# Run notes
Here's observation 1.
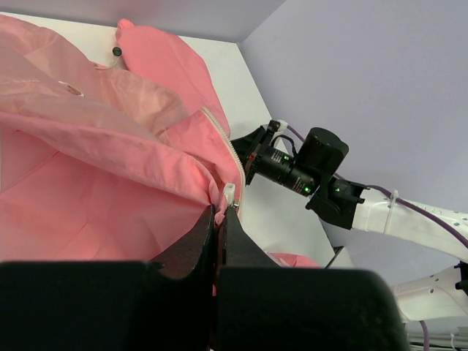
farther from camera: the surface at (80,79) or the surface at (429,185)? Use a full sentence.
Of the surface at (80,79) and the surface at (429,185), the more distant from the viewpoint is the surface at (429,185).
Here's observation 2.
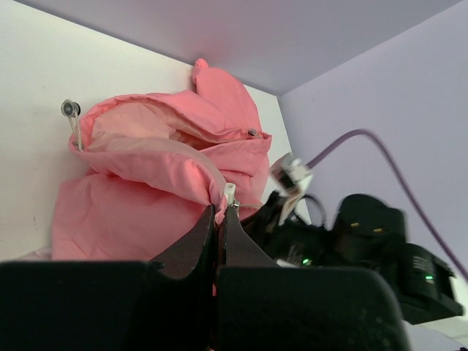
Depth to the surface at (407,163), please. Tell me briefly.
The depth at the surface at (407,163) is 755 millimeters.
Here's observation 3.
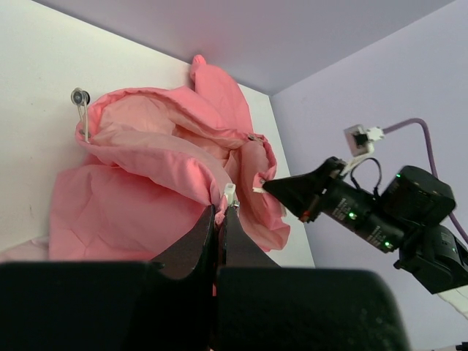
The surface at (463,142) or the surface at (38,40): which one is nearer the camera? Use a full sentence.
In the depth comparison of the surface at (463,142) and the surface at (38,40), the closer one is the surface at (38,40).
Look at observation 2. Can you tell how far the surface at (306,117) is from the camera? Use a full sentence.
Seen from the camera, the surface at (306,117) lies at a depth of 929 millimeters.
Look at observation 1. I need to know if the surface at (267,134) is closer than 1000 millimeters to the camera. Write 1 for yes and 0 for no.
1
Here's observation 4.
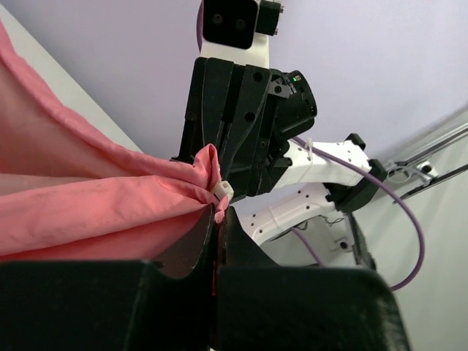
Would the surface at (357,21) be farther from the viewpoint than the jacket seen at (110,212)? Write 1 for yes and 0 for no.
1
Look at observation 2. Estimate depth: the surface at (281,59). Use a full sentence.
Seen from the camera, the surface at (281,59) lies at a depth of 742 millimeters.
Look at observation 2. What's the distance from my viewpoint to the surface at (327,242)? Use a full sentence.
The camera sees the surface at (327,242) at a depth of 291 millimeters.
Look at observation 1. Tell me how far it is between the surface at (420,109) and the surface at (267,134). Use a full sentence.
From the surface at (420,109) to the surface at (267,134) it is 390 millimeters.
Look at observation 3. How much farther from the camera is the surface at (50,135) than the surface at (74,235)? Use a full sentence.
The surface at (50,135) is more remote from the camera than the surface at (74,235) by 62 millimeters.
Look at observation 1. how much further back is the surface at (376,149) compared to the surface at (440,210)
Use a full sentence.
The additional distance from the camera to the surface at (376,149), beyond the surface at (440,210), is 304 millimeters.
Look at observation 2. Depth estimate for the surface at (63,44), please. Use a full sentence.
The z-distance from the camera to the surface at (63,44) is 436 millimeters.
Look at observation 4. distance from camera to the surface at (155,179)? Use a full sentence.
The distance from the camera to the surface at (155,179) is 159 millimeters.
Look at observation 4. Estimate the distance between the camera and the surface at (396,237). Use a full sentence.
The distance from the camera to the surface at (396,237) is 1141 millimeters.
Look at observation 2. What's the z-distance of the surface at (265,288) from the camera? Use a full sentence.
Along the camera's viewing axis, the surface at (265,288) is 31 millimeters out.
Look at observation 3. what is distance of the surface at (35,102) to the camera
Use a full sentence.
The camera sees the surface at (35,102) at a depth of 382 millimeters.
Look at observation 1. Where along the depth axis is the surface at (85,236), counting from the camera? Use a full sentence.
The range from the camera to the surface at (85,236) is 310 millimeters.
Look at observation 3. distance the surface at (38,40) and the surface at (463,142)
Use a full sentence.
The direct distance between the surface at (38,40) and the surface at (463,142) works out to 900 millimeters.
